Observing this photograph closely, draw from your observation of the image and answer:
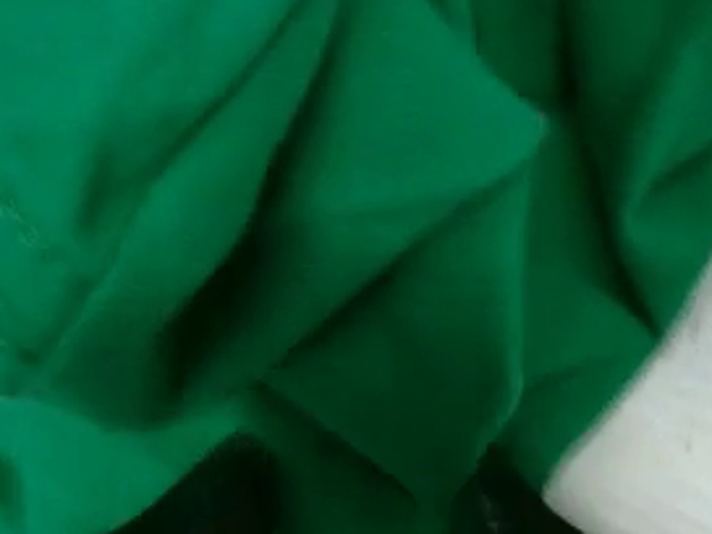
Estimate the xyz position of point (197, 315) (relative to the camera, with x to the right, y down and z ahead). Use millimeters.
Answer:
(-16, 5, 107)

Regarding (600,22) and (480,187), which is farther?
(600,22)

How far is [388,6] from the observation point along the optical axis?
104 millimetres

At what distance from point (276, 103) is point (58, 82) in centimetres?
1.9

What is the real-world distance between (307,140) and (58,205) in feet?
0.089

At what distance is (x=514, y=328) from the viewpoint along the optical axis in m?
0.127

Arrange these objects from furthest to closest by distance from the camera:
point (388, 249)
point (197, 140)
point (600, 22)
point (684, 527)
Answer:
point (684, 527) > point (600, 22) > point (388, 249) > point (197, 140)

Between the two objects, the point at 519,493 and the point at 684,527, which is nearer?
the point at 519,493

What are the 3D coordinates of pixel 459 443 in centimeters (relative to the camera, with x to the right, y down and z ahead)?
(1.3, 2.2, 12.7)

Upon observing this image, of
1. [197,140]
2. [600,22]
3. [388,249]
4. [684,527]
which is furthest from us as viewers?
[684,527]

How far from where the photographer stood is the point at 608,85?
14.9 centimetres

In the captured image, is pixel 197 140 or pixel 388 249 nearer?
pixel 197 140

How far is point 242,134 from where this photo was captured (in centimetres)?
9.2

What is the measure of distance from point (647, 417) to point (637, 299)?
1.12 inches

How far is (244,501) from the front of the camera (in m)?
0.128

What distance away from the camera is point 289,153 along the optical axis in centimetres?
10.3

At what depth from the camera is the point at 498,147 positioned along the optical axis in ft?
0.369

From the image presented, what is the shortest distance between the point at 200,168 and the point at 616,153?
78 mm

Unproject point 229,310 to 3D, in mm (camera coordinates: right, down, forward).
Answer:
(-13, 5, 108)

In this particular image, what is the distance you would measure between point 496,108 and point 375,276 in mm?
22

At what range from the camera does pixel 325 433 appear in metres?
0.127

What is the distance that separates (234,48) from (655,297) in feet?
0.310

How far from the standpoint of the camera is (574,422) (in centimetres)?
17.1
